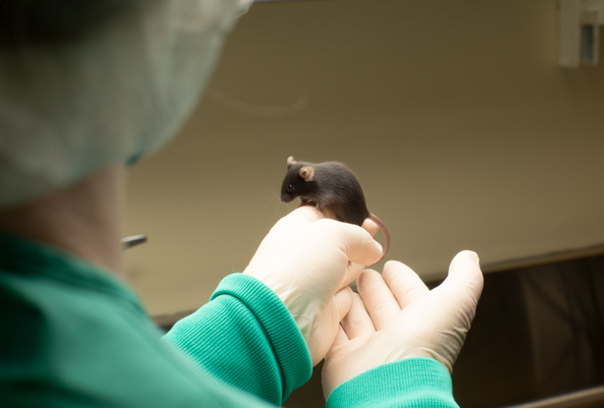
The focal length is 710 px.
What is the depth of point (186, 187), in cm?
64.7
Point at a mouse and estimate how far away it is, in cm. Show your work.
Pixel: (329, 192)
Opposite edges: (288, 167), (389, 235)
Apparent size = √((389 - 288)² + (235 - 167)²) = 122 px
Real size ≈ 10.1 cm
Distance = focal length × real size / apparent size = 710 × 10.1 / 122 = 58.8 cm
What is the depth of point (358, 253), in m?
0.510
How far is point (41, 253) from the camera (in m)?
0.253
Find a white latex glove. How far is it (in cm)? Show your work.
Pixel: (405, 319)
Opposite edges: (323, 365), (482, 278)
Apparent size = √((482 - 323)² + (365 - 278)²) = 181 px
Real size ≈ 12.2 cm
Distance = focal length × real size / apparent size = 710 × 12.2 / 181 = 47.9 cm
